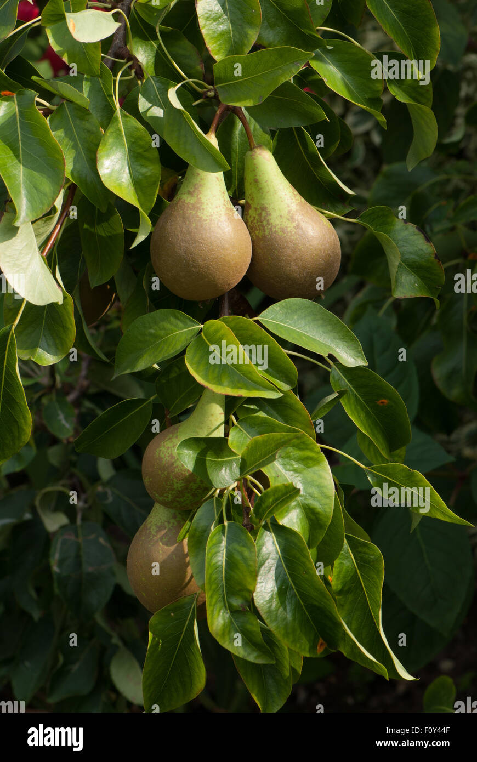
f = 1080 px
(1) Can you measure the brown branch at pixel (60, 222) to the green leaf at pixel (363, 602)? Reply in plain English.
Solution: My estimate is 31.9 cm.
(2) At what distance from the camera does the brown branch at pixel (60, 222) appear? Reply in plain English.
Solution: Maybe 71.4 cm.
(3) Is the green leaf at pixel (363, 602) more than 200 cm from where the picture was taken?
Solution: No
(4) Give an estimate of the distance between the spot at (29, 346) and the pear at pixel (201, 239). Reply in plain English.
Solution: I get 13.3 cm.
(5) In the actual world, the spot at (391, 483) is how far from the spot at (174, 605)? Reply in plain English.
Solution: I'd say 16.4 cm.
